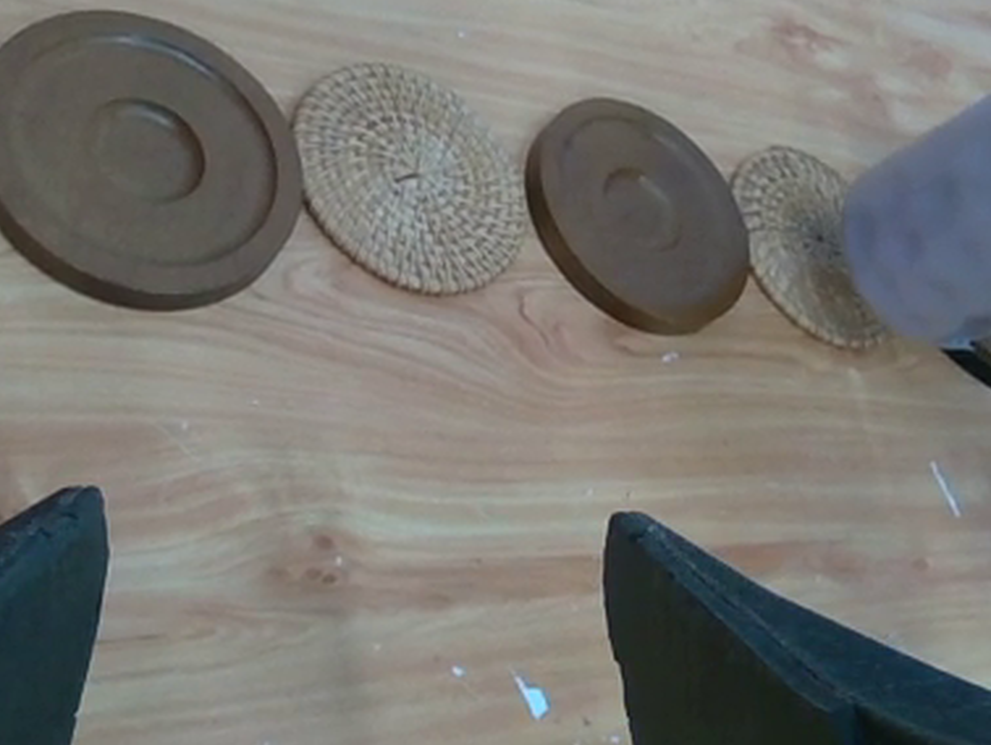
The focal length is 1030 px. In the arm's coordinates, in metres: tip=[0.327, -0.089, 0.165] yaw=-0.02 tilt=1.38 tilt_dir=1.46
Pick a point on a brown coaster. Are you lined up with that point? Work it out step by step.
Brown coaster: at (135, 158)
Where the gripper would land if it went straight down: (123, 711)
Offset right in the image ≈ -0.022 m
Offset up in the image ≈ 0.172 m
Image right, in the arm's axes = (cos(yaw), sin(yaw)) = (cos(-0.02), sin(-0.02)) = (1.000, -0.020)
Image up, in the arm's axes = (-sin(yaw), cos(yaw)) = (0.020, 1.000)
Move = offset right * image right + offset up * image up = -0.022 * (1.000, -0.020) + 0.172 * (0.020, 1.000) = (-0.019, 0.172) m
Goal = tip + move = (0.327, -0.089) + (-0.019, 0.172) = (0.308, 0.083) m
Length of the move = sqrt((-0.019)^2 + 0.172^2) = 0.173 m
Lined up (within 0.02 m)? 0.173 >= 0.02, so no
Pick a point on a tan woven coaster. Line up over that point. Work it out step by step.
Tan woven coaster: at (412, 190)
Where the gripper would land if it went straight down: (123, 711)
Offset right in the image ≈ 0.081 m
Offset up in the image ≈ 0.197 m
Image right, in the arm's axes = (cos(yaw), sin(yaw)) = (cos(-0.02), sin(-0.02)) = (1.000, -0.020)
Image up, in the arm's axes = (-sin(yaw), cos(yaw)) = (0.020, 1.000)
Move = offset right * image right + offset up * image up = 0.081 * (1.000, -0.020) + 0.197 * (0.020, 1.000) = (0.085, 0.195) m
Goal = tip + move = (0.327, -0.089) + (0.085, 0.195) = (0.412, 0.106) m
Length of the move = sqrt(0.085^2 + 0.195^2) = 0.213 m
Lined up before moving (within 0.02 m)? 0.213 >= 0.02, so no
